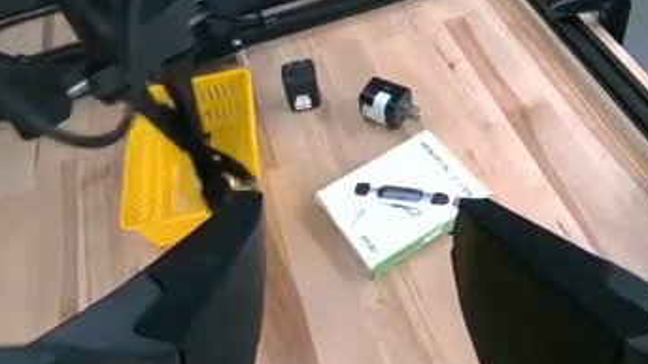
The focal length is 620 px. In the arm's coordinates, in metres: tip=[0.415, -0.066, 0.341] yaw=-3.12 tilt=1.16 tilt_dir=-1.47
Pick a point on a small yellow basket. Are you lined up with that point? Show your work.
Small yellow basket: pixel (165, 212)
Where the gripper would land if lowered vertically: below the image
Gap right in the image ≈ -0.195 m
Gap up in the image ≈ 0.249 m
Image right, in the arm's axes = (cos(yaw), sin(yaw)) = (cos(-3.12), sin(-3.12)) = (-1.000, -0.022)
Image up, in the arm's axes = (-sin(yaw), cos(yaw)) = (0.022, -1.000)
Move = gap right * image right + gap up * image up = -0.195 * (-1.000, -0.022) + 0.249 * (0.022, -1.000) = (0.200, -0.245) m
Target = tip + move = (0.415, -0.066) + (0.200, -0.245) = (0.615, -0.311) m
Length of the move = sqrt(0.200^2 + (-0.245)^2) = 0.316 m
Lined up (within 0.02 m)? 0.316 >= 0.02, so no
